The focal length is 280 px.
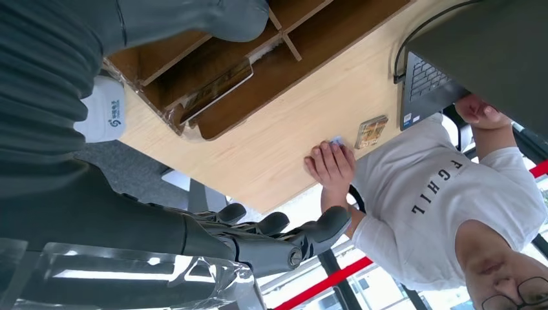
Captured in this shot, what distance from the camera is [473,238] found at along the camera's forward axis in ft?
2.312

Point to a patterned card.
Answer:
[216, 90]

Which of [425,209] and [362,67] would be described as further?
[425,209]

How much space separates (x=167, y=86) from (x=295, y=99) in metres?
0.248

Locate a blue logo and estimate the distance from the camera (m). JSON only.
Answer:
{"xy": [115, 123], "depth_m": 0.304}

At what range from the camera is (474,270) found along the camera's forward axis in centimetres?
64.4

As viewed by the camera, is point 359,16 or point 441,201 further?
point 441,201

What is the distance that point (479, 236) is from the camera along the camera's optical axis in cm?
70.2

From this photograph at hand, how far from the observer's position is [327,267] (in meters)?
3.513

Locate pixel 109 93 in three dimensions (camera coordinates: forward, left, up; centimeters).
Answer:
(27.7, 16.5, 6.6)

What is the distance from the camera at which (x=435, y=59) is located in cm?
37.9

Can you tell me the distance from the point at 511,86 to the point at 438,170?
1.850ft

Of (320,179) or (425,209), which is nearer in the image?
(320,179)

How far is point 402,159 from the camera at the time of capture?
2.835ft

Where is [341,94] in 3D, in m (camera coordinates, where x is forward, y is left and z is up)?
(0.468, -0.113, 0.108)

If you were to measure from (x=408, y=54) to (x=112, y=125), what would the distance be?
1.395 ft

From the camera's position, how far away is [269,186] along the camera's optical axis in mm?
609

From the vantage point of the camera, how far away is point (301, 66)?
0.207 m

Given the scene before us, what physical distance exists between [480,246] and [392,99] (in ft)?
1.499
